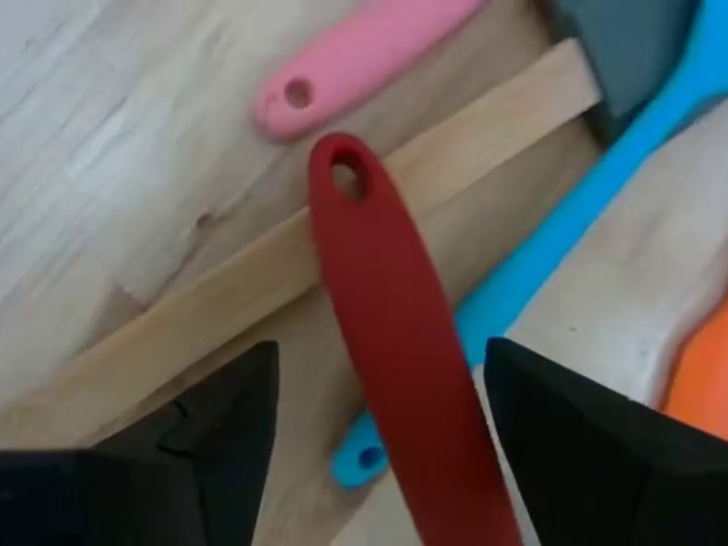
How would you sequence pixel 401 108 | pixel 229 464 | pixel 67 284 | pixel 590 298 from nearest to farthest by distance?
pixel 229 464, pixel 67 284, pixel 401 108, pixel 590 298

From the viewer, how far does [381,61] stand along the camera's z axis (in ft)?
0.387

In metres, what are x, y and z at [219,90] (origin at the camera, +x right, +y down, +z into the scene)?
(-0.033, -0.042, 0.112)

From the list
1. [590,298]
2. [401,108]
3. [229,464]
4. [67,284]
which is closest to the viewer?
[229,464]

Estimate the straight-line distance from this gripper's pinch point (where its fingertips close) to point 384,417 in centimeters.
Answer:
1.4

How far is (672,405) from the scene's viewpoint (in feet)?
0.530

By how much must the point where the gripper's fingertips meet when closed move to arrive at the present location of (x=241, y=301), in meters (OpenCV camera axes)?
(-0.034, -0.014, 0.005)

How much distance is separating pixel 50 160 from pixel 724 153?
19.2 centimetres

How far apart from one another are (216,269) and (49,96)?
50 mm

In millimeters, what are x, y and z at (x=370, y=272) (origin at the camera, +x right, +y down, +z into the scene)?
(1, 0, 104)

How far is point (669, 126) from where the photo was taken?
0.139 m

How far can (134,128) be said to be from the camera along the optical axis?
10.7cm

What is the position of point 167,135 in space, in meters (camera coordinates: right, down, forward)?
(-0.044, -0.031, 0.109)

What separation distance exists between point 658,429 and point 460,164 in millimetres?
81

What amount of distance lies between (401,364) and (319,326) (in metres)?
0.031

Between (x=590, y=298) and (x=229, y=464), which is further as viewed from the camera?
(x=590, y=298)

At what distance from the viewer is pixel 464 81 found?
0.130m

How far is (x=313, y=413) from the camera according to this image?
4.94 inches

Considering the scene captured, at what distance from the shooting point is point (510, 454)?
0.315ft

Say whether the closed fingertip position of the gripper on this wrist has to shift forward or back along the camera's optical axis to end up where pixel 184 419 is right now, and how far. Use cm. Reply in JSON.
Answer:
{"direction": "back", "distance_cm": 4.2}

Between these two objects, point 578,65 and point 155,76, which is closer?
point 155,76

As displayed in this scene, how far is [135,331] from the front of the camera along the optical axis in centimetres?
10.9

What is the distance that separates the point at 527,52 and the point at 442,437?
10.4cm

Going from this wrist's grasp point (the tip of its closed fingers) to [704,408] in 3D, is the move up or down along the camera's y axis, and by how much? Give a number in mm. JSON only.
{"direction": "down", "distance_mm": 24}

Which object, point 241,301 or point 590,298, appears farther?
point 590,298

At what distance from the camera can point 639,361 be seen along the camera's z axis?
158 millimetres
